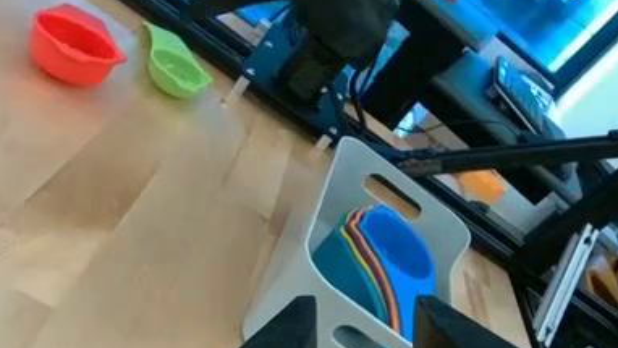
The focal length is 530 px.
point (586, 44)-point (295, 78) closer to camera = point (295, 78)
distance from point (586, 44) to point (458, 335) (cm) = 361.9
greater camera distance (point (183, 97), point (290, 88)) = point (290, 88)
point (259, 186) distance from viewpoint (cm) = 45.1
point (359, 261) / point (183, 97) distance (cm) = 22.1
